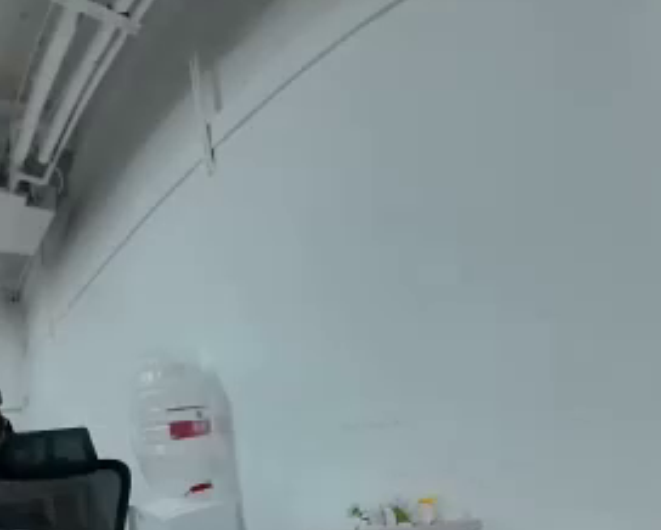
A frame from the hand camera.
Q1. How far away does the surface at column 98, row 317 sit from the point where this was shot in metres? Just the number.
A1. 1.978

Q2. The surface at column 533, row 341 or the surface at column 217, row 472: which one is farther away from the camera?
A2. surface at column 217, row 472

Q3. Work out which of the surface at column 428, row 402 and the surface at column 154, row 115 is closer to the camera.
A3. surface at column 428, row 402

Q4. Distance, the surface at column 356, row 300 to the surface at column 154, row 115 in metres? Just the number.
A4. 1.672

